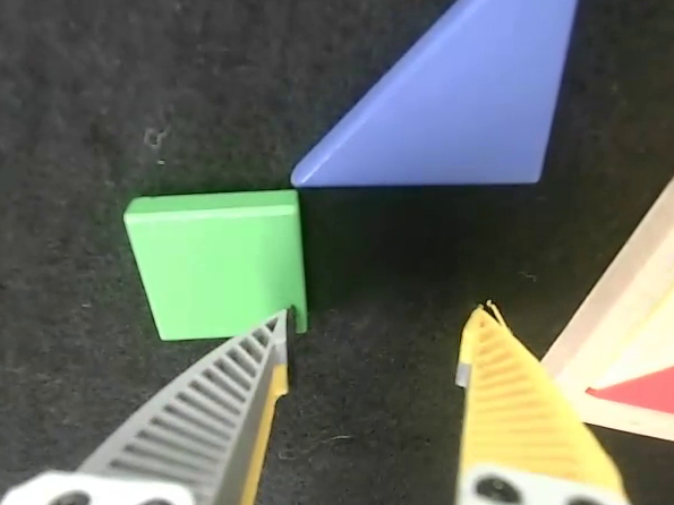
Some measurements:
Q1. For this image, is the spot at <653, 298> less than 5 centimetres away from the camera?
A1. No

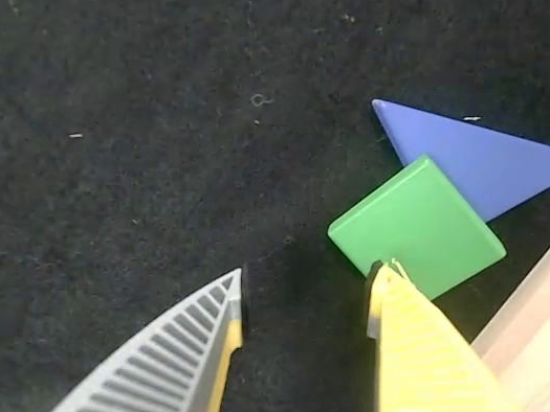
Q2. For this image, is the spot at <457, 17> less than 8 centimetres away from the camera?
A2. No

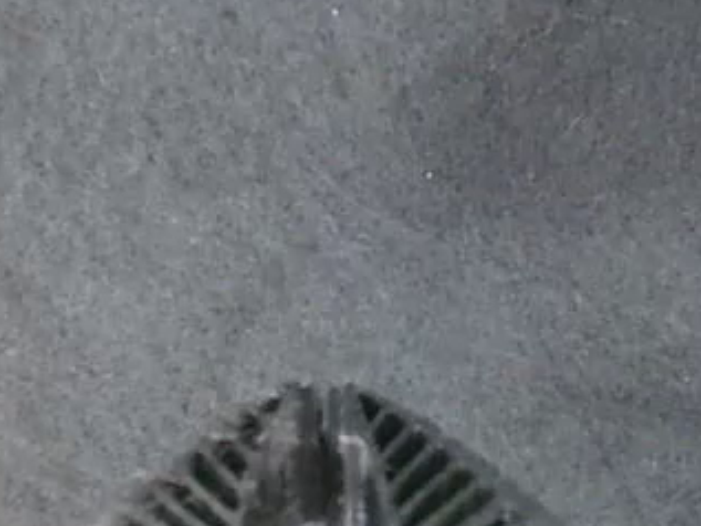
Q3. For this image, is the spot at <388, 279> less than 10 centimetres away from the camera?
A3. No

